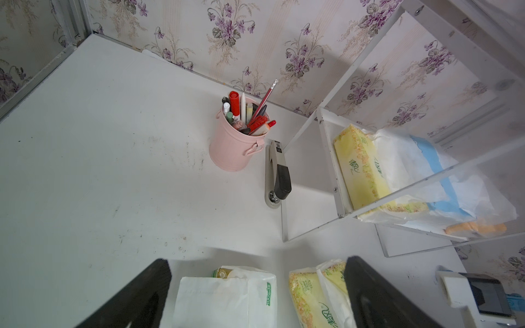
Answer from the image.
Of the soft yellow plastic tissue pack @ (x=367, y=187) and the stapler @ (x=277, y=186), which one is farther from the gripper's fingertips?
The stapler.
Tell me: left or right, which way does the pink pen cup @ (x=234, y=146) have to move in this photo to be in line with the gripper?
Right.
